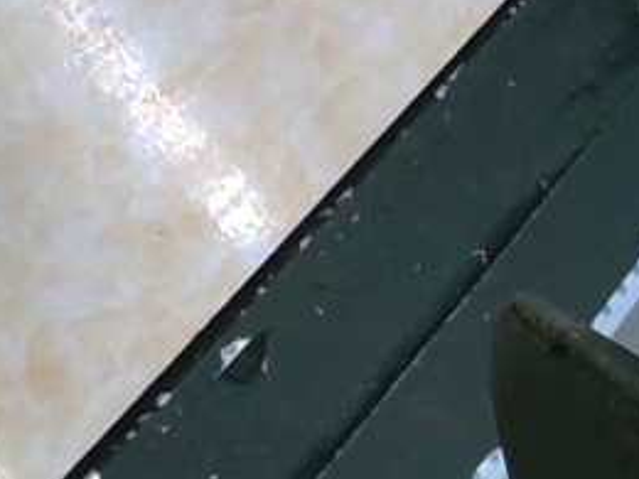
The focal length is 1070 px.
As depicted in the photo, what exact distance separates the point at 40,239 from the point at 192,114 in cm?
6.4

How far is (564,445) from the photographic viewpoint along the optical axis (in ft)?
0.41

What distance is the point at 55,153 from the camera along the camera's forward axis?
31.4cm

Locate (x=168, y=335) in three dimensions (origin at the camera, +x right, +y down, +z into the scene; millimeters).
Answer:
(-49, 31, 340)

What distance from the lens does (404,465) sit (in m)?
0.39

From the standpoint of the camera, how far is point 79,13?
315mm

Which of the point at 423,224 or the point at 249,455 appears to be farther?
the point at 423,224

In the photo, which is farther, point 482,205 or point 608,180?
point 608,180

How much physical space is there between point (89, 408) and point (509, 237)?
0.568 feet

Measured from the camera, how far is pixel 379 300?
381mm

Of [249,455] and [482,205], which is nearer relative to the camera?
[249,455]

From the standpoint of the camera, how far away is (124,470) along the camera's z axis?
33.3 cm

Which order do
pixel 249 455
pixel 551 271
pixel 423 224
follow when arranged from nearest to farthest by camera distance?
1. pixel 249 455
2. pixel 423 224
3. pixel 551 271

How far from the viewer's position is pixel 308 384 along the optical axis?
367 mm

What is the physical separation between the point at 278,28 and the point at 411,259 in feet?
0.32

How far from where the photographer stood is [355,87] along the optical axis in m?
0.37

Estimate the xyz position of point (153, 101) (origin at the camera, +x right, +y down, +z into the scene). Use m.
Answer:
(-0.053, -0.044, 0.331)

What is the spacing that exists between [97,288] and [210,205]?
46 mm

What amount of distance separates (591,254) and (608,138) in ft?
0.15

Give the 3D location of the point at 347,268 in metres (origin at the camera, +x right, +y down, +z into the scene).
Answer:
(0.008, 0.010, 0.373)

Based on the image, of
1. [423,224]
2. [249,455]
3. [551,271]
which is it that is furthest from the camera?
[551,271]

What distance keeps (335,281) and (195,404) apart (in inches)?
2.56

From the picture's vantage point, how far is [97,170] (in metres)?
0.32
